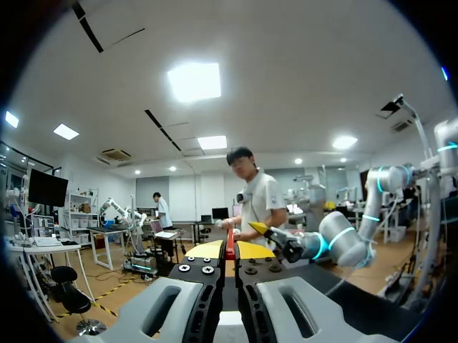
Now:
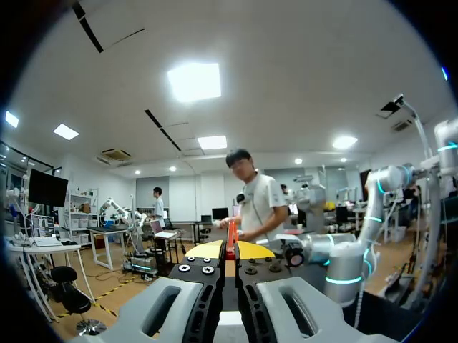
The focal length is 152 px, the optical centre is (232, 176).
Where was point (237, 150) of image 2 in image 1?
[237, 148]
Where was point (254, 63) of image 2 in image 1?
[254, 63]
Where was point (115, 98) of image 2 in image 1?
[115, 99]
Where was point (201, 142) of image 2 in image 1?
[201, 142]
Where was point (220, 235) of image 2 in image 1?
[220, 235]
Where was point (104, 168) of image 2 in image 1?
[104, 168]
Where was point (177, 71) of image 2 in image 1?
[176, 71]
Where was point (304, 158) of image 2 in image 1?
[304, 158]
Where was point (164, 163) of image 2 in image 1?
[164, 163]
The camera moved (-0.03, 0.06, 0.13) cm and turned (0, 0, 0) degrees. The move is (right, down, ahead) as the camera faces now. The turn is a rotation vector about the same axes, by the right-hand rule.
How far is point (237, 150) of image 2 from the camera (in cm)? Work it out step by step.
Same point in image 1: (237, 148)
Lens distortion: small
Without the rotation = (237, 148) rotated by (0, 0, 0) degrees = (237, 148)
Parallax in y = 148 − 150 = -2 px, too small to triangulate
Depth ≈ 115.8 cm
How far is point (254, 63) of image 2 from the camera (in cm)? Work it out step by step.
Same point in image 1: (254, 63)
Lens distortion: too large to triangulate
Depth ≈ 134.8 cm
